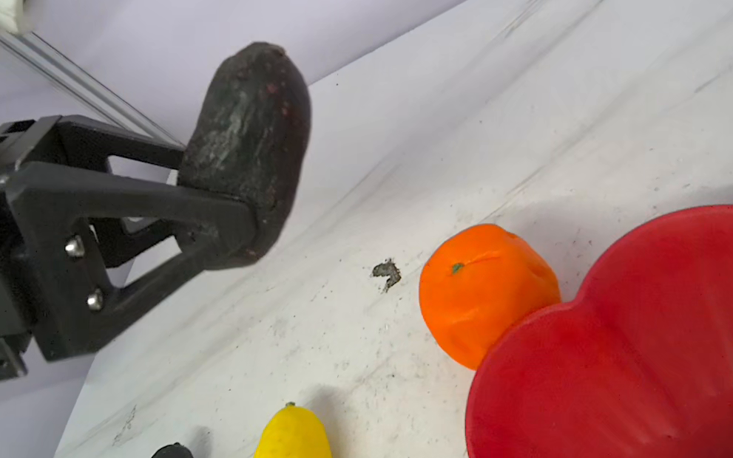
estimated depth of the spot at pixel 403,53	0.532 metres
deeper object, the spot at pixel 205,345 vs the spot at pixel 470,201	the spot at pixel 205,345
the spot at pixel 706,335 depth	0.223 metres
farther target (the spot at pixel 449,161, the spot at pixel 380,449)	the spot at pixel 449,161
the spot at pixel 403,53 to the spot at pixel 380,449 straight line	0.373 metres
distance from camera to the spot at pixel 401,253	0.396 metres
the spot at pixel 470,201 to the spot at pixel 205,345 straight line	0.316 metres
